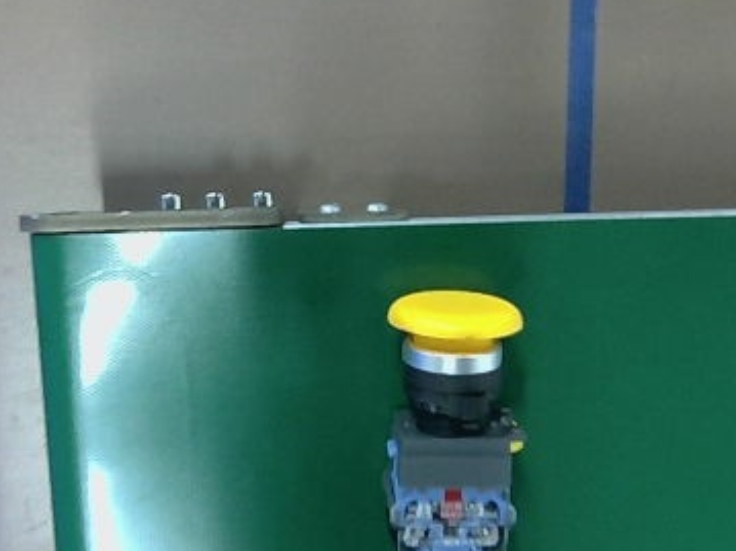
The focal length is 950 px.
[request] The point at column 201, row 277 is how far from the camera (mm)? Format: JSON
[reply] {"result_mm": 294}
[request] how much further back is the point at column 456, row 160 compared to the point at column 640, row 222
Answer in mm. Format: JSON
[reply] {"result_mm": 63}
[request] how far away is the point at column 93, row 461 from the camera in this shot
Answer in mm. Format: JSON
[reply] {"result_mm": 300}
[request] i need the depth for the point at column 466, row 252
Answer in mm. Format: JSON
[reply] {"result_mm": 300}
[request] Which object has the greater depth, the point at column 478, row 87 or the point at column 333, row 220? Format: JSON
[reply] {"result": "point at column 478, row 87"}
